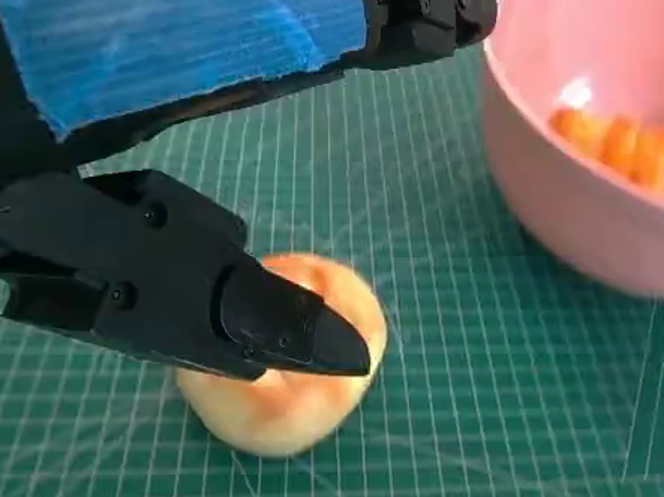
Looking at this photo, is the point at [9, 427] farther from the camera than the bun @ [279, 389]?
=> yes
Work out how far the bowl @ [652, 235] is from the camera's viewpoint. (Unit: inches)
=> about 7.4 in
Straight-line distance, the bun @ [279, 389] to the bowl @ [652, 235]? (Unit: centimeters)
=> about 13.2 cm
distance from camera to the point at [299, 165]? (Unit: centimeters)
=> about 32.2 cm
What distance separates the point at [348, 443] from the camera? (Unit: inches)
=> about 8.9 in
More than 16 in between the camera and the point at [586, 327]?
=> no
